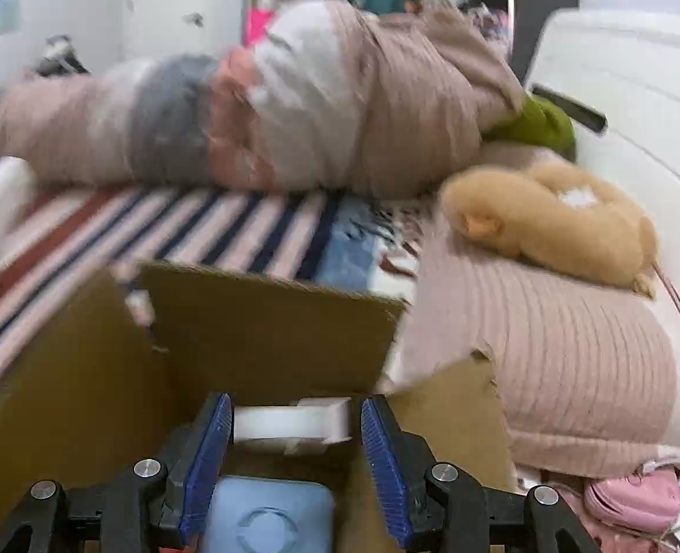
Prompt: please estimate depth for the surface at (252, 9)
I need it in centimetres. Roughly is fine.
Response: 209 cm

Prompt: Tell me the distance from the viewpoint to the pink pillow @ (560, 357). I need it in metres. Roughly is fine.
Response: 0.26 m

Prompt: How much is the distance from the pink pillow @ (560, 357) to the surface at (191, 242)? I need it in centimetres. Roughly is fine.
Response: 47 cm

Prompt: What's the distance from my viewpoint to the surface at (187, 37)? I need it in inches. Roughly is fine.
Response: 97 in

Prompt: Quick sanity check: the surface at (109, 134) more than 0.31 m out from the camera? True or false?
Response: True

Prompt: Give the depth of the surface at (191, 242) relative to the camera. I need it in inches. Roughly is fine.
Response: 19 in

